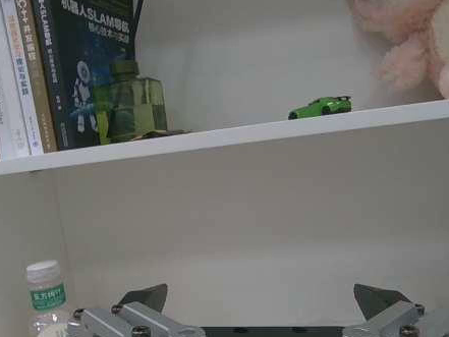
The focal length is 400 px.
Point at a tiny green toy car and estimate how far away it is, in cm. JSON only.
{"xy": [339, 105], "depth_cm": 47.1}
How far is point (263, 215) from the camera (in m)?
0.687
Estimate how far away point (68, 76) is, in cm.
51.9
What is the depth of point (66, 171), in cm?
72.5
